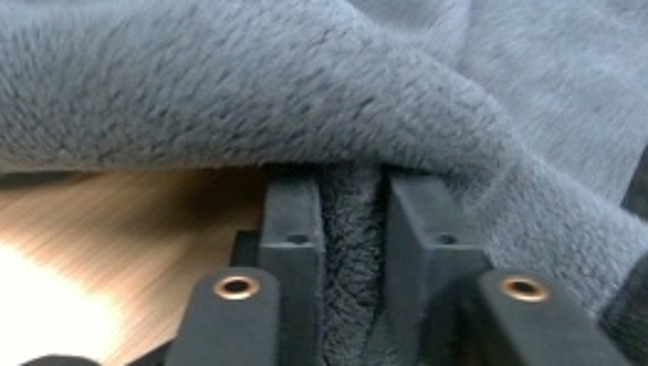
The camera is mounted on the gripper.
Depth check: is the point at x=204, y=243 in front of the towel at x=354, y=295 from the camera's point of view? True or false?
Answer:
false
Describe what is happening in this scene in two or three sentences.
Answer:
A dark two-fingered gripper is positioned at a soft, fuzzy grey cloth, with part of the fabric between its fingers. The cloth stretches across the top and right of the view, and a light brown surface that looks like wood shows at the left.
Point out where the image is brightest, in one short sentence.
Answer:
The brightest area is the washed-out glare at the lower left.
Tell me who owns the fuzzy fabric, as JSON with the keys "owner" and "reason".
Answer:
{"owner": null, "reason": "The photo shows nothing that identifies who owns the fabric."}
